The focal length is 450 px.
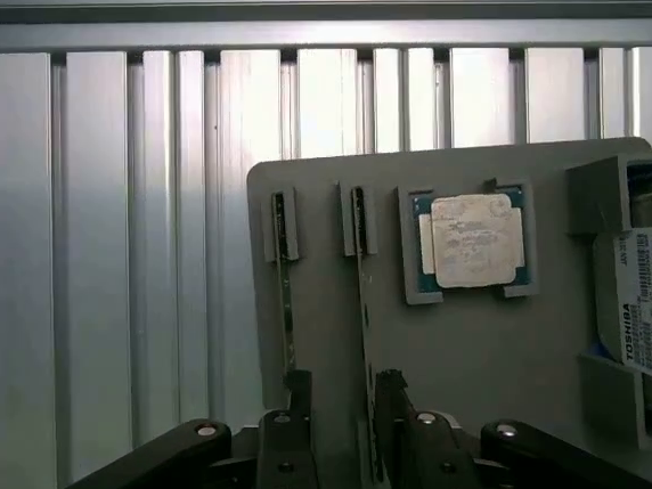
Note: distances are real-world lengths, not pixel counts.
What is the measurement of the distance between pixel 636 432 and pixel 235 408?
0.597 ft

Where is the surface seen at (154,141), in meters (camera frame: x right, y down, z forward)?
(-0.088, -0.053, 0.229)

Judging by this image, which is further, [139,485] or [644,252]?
[644,252]

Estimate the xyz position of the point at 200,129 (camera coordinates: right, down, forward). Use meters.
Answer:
(-0.065, -0.059, 0.230)

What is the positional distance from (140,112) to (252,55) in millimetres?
65

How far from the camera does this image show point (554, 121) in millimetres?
235

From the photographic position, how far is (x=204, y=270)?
0.228 metres

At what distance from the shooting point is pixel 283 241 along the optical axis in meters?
0.204

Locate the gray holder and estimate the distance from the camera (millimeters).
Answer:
(464, 353), 225 millimeters

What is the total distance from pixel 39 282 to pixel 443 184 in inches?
8.36

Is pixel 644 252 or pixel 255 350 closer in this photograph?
pixel 644 252

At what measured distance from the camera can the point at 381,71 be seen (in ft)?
0.765

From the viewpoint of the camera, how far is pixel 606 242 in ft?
0.688

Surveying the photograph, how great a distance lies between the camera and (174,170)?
0.754 ft

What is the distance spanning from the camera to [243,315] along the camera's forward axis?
8.97 inches

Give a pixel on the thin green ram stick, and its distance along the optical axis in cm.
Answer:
(359, 286), 21.3 cm

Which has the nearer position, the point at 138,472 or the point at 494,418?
the point at 138,472

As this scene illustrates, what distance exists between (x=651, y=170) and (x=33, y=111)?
29.5cm

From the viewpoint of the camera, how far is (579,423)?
22.6 cm
